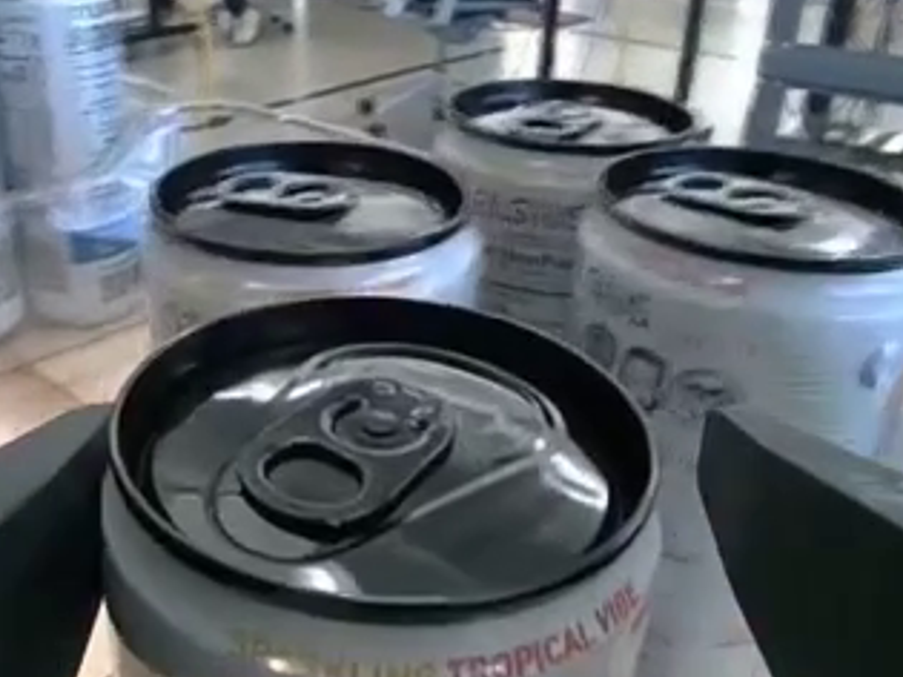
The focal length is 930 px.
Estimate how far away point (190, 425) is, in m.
0.097
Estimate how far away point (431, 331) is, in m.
0.110
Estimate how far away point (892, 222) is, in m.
0.161
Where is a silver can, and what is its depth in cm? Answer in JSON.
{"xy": [376, 543], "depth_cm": 8.3}
